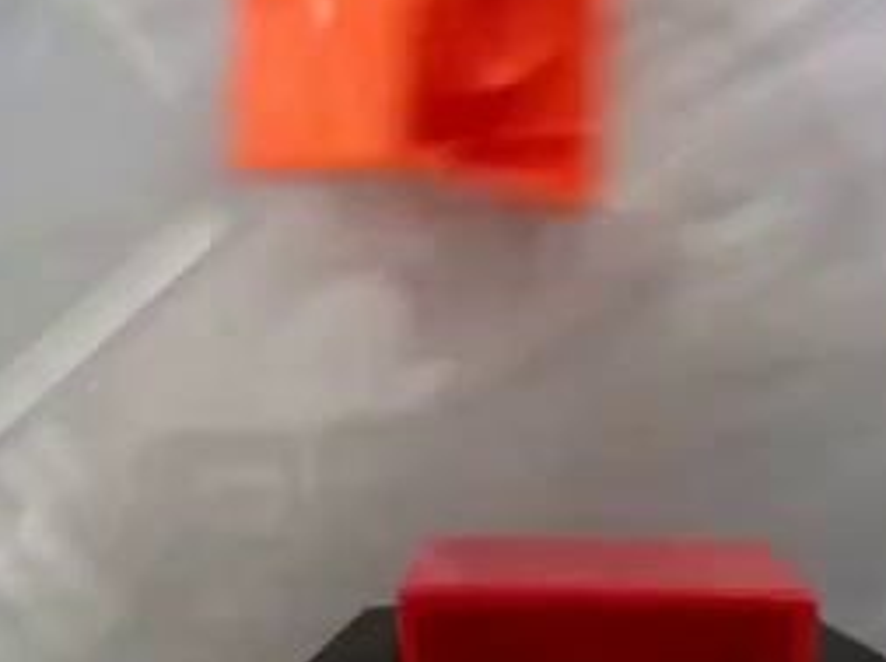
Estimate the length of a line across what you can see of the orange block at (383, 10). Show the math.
Actual span: about 3.3 cm
Edges: (242, 4), (599, 20)
Span in pixels = sqrt((599 - 242)^2 + (20 - 4)^2) = 357 px
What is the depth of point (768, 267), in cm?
12.4
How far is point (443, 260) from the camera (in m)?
0.13
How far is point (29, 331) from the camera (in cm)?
13.0
